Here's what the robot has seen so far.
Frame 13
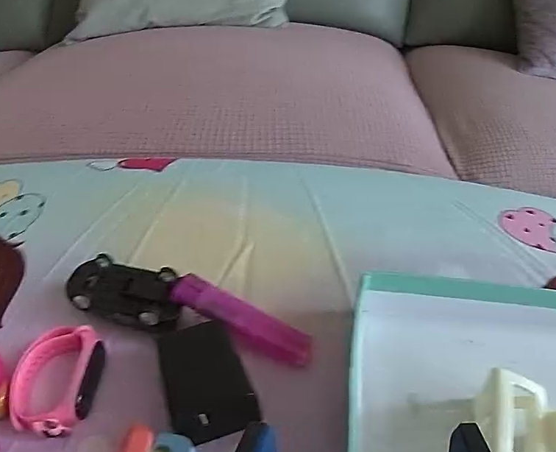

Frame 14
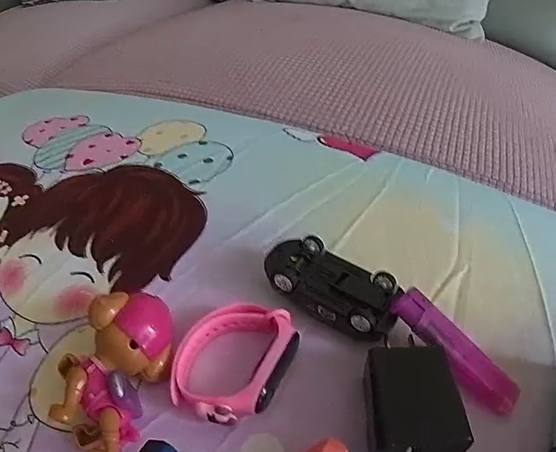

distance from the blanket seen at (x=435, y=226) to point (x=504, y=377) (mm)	121
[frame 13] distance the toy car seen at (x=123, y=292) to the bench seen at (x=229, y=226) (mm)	97
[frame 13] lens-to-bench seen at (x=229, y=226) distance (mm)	315
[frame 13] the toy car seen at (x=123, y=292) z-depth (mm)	242
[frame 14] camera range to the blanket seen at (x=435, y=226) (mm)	290
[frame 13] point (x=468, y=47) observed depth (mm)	805
